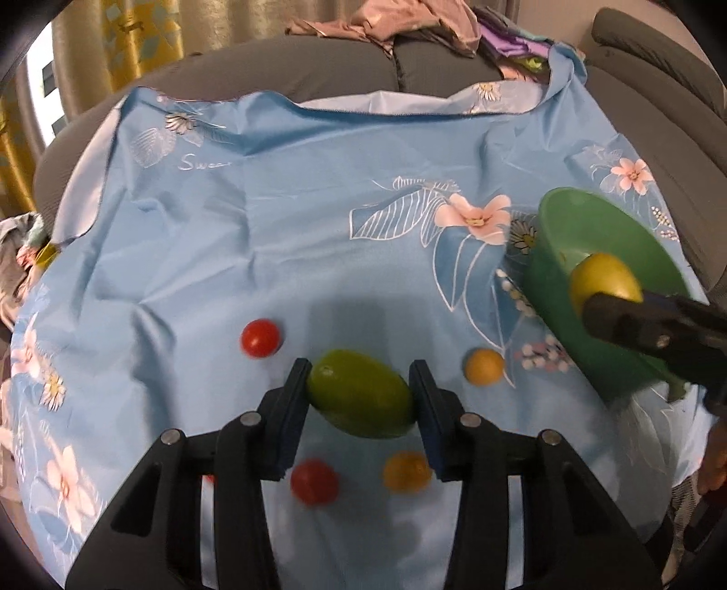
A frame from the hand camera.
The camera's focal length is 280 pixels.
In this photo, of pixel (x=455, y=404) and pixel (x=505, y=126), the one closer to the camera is pixel (x=455, y=404).
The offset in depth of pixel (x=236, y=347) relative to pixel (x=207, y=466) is 5 inches.
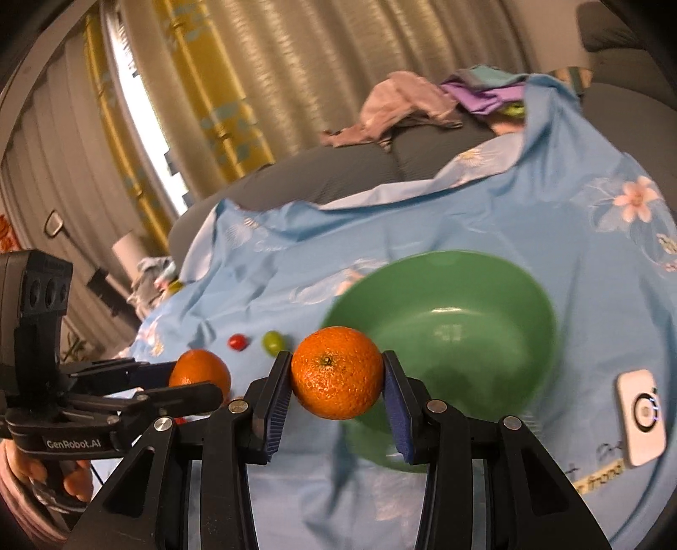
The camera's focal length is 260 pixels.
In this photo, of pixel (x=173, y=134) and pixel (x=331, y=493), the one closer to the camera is pixel (x=331, y=493).
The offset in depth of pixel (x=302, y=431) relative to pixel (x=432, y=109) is -11 inches.
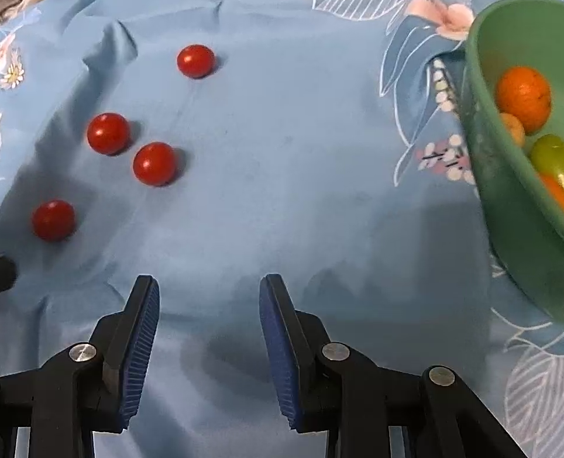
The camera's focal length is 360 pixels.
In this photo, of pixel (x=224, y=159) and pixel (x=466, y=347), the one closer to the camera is pixel (x=466, y=347).
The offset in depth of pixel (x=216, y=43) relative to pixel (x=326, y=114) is 2 inches.
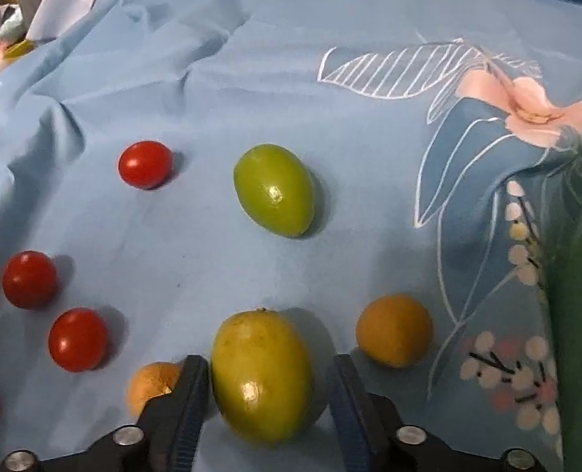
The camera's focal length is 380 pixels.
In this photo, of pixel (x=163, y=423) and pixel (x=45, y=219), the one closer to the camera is pixel (x=163, y=423).
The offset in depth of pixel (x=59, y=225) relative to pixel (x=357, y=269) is 2 inches.
